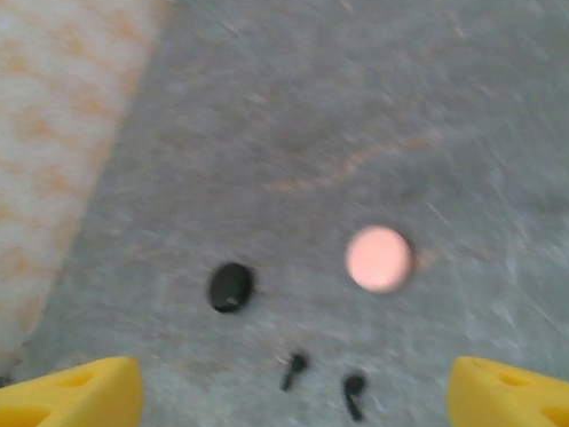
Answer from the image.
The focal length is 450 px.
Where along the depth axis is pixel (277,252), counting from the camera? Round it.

42 cm

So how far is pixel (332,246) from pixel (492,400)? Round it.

31 cm

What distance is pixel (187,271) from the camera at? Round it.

50 cm

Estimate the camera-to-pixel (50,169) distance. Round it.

73 cm

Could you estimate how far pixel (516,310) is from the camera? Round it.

28 cm

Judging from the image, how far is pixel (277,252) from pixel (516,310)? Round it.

21 cm

